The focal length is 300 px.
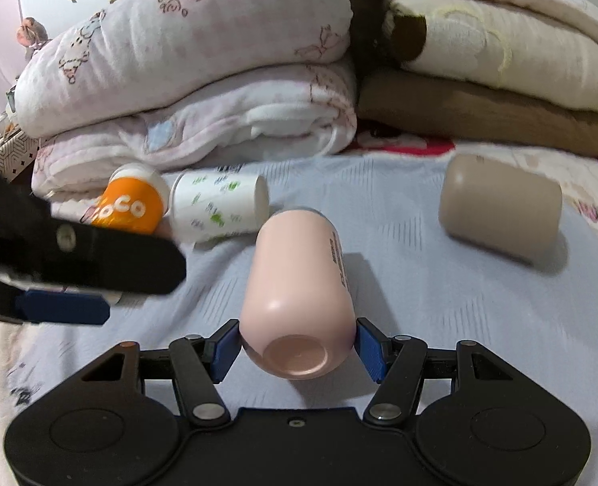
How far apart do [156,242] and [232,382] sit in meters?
0.140

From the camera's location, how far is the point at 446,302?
0.205 meters

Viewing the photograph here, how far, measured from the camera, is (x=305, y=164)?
0.365m

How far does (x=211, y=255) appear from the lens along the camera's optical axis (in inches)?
10.77

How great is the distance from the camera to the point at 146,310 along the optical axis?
0.236 metres

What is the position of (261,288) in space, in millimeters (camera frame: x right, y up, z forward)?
(-17, -20, 132)

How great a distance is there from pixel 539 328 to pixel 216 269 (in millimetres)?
281

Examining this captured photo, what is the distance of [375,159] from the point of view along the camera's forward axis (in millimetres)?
363

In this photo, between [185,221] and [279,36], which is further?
[279,36]

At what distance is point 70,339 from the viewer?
0.712ft

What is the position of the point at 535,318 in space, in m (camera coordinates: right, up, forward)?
(0.188, -0.057, 0.176)

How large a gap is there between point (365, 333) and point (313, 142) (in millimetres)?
316

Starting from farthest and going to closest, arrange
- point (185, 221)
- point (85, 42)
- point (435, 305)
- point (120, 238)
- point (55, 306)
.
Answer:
1. point (85, 42)
2. point (185, 221)
3. point (435, 305)
4. point (55, 306)
5. point (120, 238)

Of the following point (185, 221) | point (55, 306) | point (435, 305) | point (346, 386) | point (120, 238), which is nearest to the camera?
point (120, 238)

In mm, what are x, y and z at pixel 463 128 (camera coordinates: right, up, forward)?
(271, 192, 415)

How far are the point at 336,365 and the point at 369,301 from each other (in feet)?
0.334

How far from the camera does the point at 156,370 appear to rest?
0.081m

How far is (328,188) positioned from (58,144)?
0.496m

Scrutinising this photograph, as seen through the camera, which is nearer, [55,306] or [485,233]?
[55,306]

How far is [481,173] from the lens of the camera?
20.5 cm

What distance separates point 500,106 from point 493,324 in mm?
395

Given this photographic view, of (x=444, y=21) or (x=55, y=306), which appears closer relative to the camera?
(x=55, y=306)

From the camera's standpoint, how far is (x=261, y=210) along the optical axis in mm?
267
